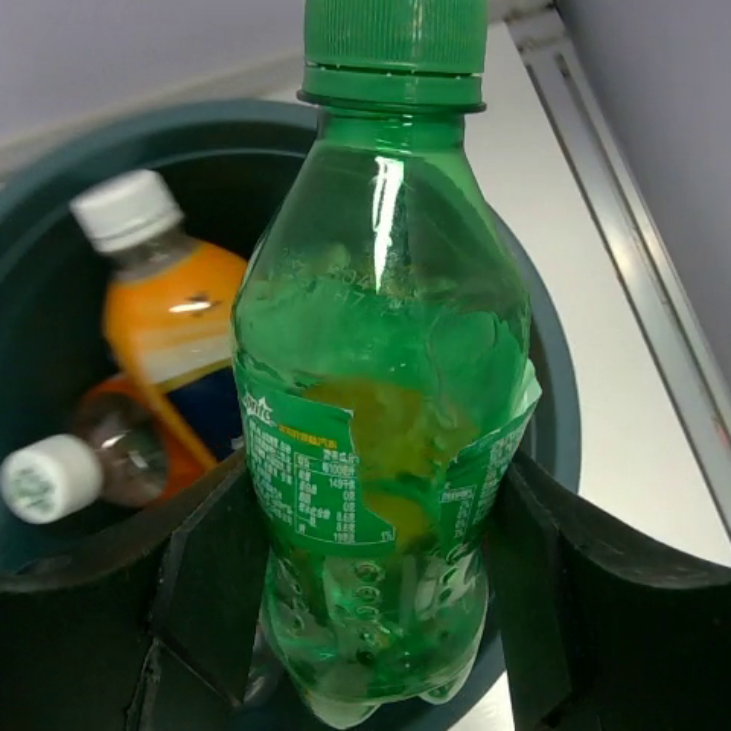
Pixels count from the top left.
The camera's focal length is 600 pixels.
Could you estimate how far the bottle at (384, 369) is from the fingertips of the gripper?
58mm.
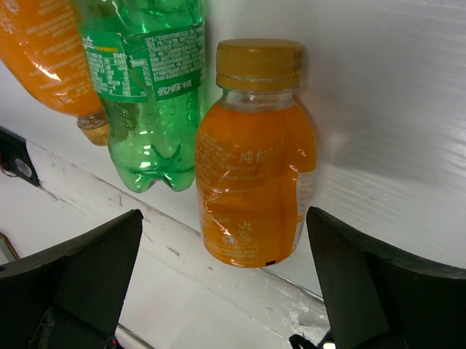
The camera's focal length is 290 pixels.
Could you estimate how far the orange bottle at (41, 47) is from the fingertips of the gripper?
132mm.
